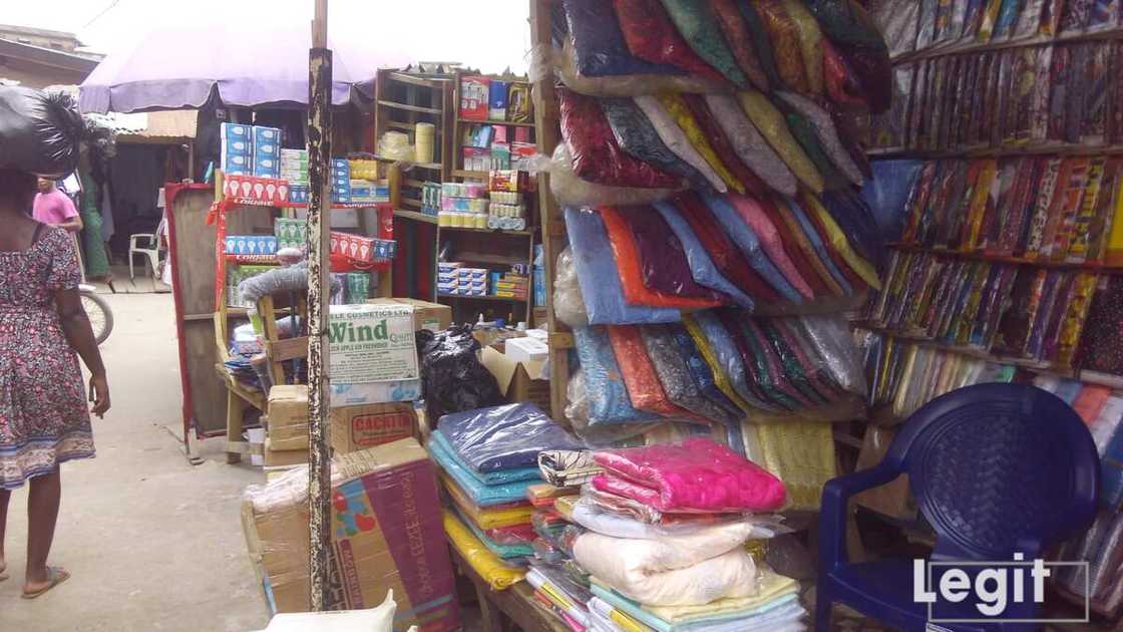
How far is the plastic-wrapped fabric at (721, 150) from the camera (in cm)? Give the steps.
Edge pixels: (687, 95), (759, 193)
True span ≈ 38.8 cm
Apparent span = √((759 - 687)² + (193 - 95)²) = 122 px
Focal length ≈ 860 px
Depth = focal length · true span / apparent span = 860 · 38.8 / 122 = 273.5 cm
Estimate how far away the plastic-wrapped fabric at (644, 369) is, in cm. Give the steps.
Edge pixels: (610, 326), (665, 417)
True span ≈ 34.8 cm
Apparent span = √((665 - 610)² + (417 - 326)²) = 106 px
Depth = focal length · true span / apparent span = 860 · 34.8 / 106 = 282.3 cm
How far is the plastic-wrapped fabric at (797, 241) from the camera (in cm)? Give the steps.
Edge pixels: (771, 198), (829, 296)
True span ≈ 37.9 cm
Apparent span = √((829 - 771)² + (296 - 198)²) = 114 px
Depth = focal length · true span / apparent span = 860 · 37.9 / 114 = 285.9 cm
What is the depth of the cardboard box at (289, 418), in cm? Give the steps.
Edge pixels: (287, 385), (286, 450)
True span ≈ 28.4 cm
Apparent span = √((287 - 286)² + (450 - 385)²) = 65 px
Depth = focal length · true span / apparent span = 860 · 28.4 / 65 = 375.8 cm
